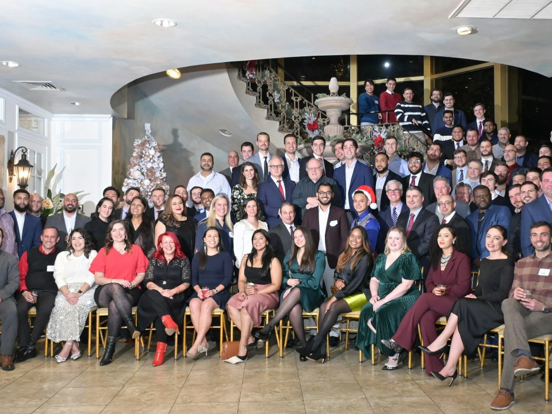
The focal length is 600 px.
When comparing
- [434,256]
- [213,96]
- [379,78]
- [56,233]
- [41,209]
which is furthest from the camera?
[379,78]

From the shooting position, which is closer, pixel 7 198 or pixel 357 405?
pixel 357 405

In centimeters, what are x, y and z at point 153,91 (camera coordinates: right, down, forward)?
(-201, -191, 1005)

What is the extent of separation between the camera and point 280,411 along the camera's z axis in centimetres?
410

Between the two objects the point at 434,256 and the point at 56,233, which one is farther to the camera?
the point at 56,233

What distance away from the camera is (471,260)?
18.9 feet

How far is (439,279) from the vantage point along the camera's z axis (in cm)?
512

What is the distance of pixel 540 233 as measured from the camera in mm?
4474

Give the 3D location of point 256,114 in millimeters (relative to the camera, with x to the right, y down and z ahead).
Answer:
(-324, -1555, 10090)

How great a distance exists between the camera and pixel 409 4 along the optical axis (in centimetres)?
439

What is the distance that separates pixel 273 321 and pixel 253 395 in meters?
1.20

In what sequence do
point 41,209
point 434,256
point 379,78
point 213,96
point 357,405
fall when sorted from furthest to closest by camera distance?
point 379,78 > point 213,96 > point 41,209 > point 434,256 > point 357,405

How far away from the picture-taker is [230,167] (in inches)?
304

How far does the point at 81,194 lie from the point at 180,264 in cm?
361

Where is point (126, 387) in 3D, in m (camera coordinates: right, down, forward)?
(-1.17, 1.42, 4.82)

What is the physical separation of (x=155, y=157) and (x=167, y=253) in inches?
123

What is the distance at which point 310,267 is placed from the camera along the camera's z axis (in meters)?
5.74

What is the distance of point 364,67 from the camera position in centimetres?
1569

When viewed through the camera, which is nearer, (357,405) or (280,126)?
(357,405)

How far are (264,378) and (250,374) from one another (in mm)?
185

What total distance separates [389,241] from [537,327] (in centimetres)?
153

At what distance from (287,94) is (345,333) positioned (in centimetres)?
676

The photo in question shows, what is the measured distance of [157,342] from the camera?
6.24 metres
